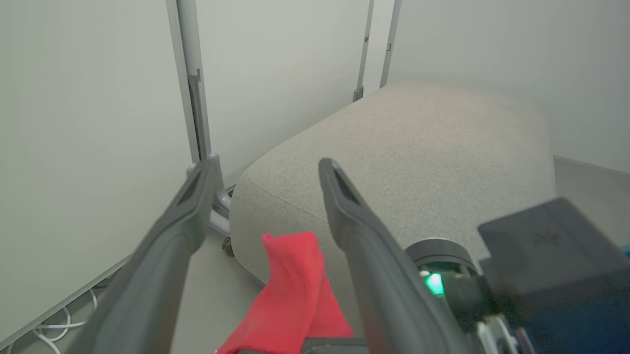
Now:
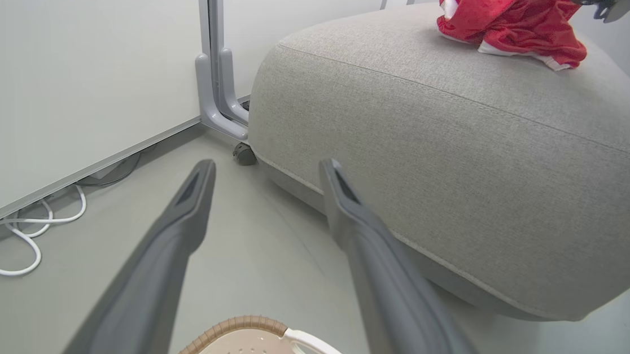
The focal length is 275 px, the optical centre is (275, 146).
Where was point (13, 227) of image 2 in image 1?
[39, 333]
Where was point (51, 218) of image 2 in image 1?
[69, 323]
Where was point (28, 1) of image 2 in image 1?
[52, 169]
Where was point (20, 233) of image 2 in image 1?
[45, 338]
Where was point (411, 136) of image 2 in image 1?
[340, 272]
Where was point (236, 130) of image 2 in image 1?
[223, 224]
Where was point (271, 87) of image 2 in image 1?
[241, 213]
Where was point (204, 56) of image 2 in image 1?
[194, 165]
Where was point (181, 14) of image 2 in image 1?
[172, 141]
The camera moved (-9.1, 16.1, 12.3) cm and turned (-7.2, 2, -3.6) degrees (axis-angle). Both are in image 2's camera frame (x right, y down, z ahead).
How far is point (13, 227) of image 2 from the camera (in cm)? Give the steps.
In image 1: (39, 333)
Lens distortion: too large to triangulate
Depth ~ 50.0 cm
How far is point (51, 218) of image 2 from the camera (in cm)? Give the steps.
In image 1: (69, 323)
Lens distortion: too large to triangulate
Depth ~ 52.9 cm
